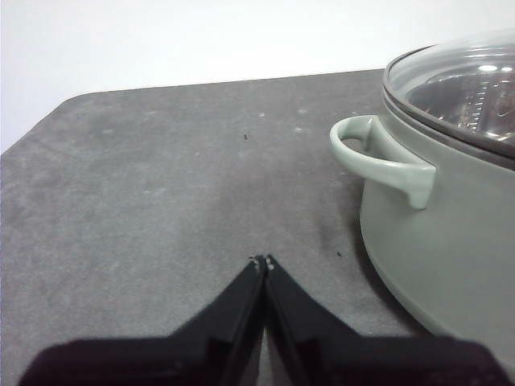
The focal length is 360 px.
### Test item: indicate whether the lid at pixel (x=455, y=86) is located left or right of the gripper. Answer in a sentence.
With the gripper as reference, the lid at pixel (x=455, y=86) sits to the right.

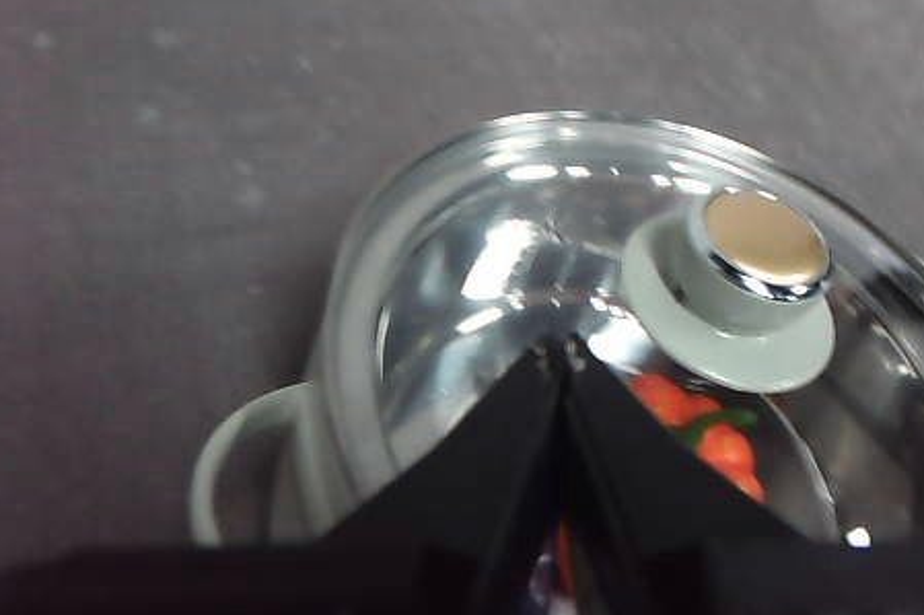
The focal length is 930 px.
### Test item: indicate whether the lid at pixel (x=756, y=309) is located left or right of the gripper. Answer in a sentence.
With the gripper as reference, the lid at pixel (x=756, y=309) sits to the right.

